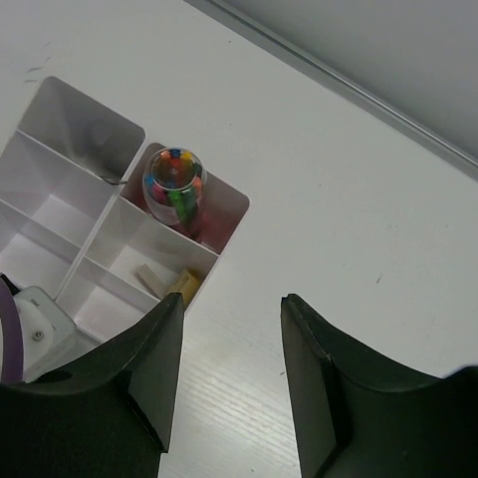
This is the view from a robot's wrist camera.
end effector to the white organiser tray located at (60, 221) axial (inches) ... 7.9
left or right the white organiser tray located at (60, 221) ... left
